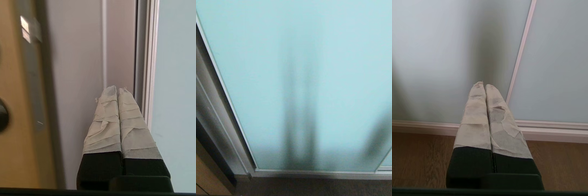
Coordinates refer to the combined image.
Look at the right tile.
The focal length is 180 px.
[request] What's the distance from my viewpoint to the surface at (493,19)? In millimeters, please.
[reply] Around 480 mm
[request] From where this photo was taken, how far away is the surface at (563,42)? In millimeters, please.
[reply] Around 544 mm
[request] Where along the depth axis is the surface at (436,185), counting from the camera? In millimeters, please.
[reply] Around 693 mm
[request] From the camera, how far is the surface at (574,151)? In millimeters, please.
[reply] Around 928 mm
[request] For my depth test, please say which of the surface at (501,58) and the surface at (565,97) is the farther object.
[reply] The surface at (565,97)
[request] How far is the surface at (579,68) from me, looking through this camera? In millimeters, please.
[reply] Around 617 mm
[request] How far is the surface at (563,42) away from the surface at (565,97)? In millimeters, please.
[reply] Around 249 mm
